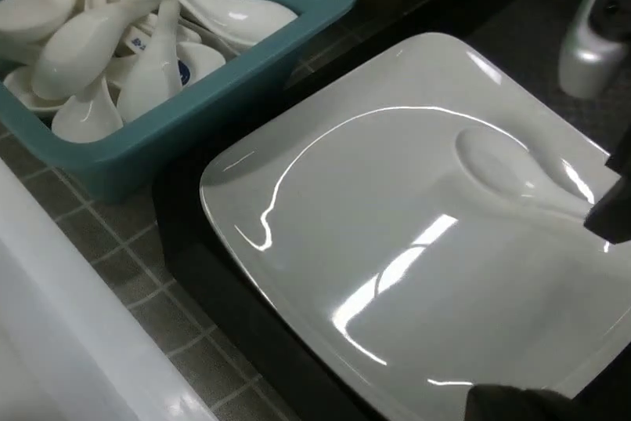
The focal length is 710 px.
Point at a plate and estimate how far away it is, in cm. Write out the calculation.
Pixel: (445, 291)
Edges: (324, 89), (573, 394)
Size in the image = sqrt((573 - 324)^2 + (394 - 89)^2) = 394 px
Physical size ≈ 24.6 cm
Distance from the camera = focal length * physical size / size in the image = 710 * 24.6 / 394 = 44.3 cm
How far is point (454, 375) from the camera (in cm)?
39.8
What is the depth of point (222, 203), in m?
0.431
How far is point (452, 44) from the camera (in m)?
0.504
